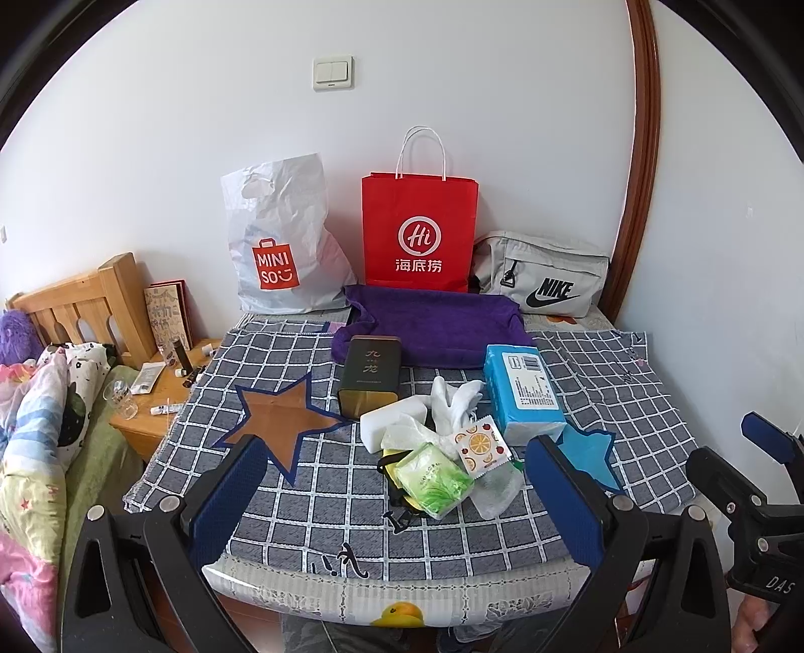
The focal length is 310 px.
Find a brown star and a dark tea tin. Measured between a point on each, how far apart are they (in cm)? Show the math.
Brown star: at (282, 427), depth ~ 39.9 cm
Dark tea tin: at (370, 371), depth ~ 41.1 cm
Gap across the image ~ 14.7 cm
Depth gap = 41.1 - 39.9 = 1.2 cm
Total distance = sqrt(gap across the image**2 + depth gap**2) = sqrt(14.7**2 + 1.2**2) = 14.7 cm
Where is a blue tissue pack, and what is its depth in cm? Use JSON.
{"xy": [522, 392], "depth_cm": 39.2}
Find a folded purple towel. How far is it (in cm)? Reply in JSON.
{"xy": [431, 327], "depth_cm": 60.4}
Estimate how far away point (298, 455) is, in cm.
36.6
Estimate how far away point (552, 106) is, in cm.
49.3
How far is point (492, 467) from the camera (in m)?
0.330
